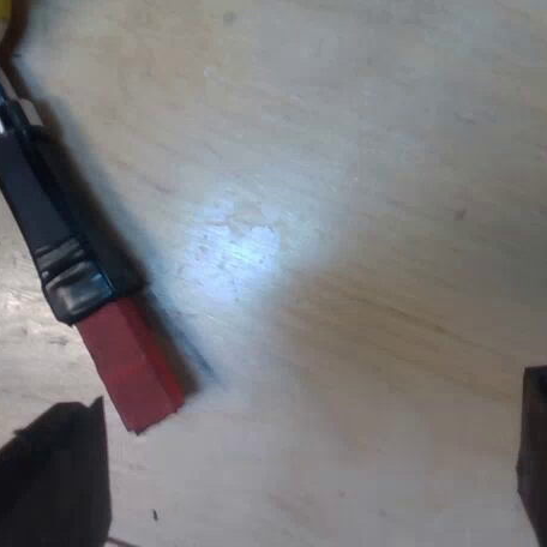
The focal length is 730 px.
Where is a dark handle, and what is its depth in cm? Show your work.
Pixel: (82, 280)
Edges: (6, 132), (102, 305)
Size in pixels = sqrt((102 - 6)**2 + (305 - 132)**2) = 198 px
Real size ~ 7.2 cm
Depth = focal length * real size / size in pixels = 730 * 7.2 / 198 = 26.5 cm
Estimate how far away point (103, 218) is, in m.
0.29
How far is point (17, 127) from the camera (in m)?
0.27
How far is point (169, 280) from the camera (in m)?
0.29
